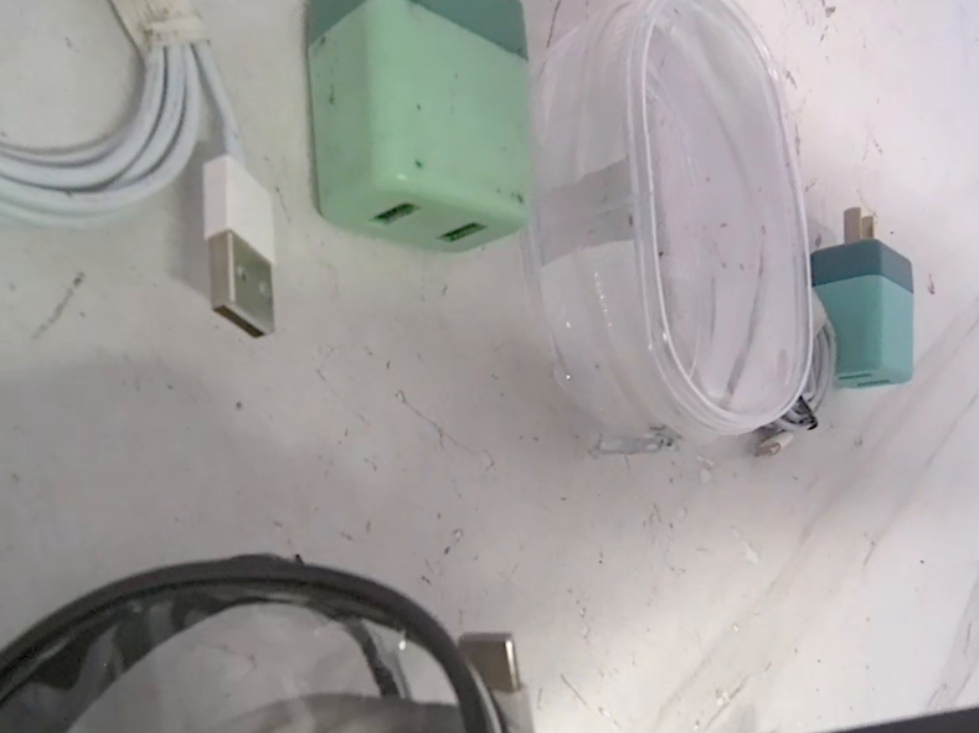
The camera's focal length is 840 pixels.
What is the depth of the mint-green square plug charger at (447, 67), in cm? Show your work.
True size: about 4.3 cm
Edge pixels: (309, 73), (526, 65)
Apparent size = sqrt((526 - 309)^2 + (73 - 65)^2) = 217 px
Distance from the camera = focal length * true size / apparent size = 840 * 4.3 / 217 = 16.6 cm
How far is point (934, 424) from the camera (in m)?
0.419
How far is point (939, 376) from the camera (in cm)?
42.7
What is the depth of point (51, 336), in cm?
13.1
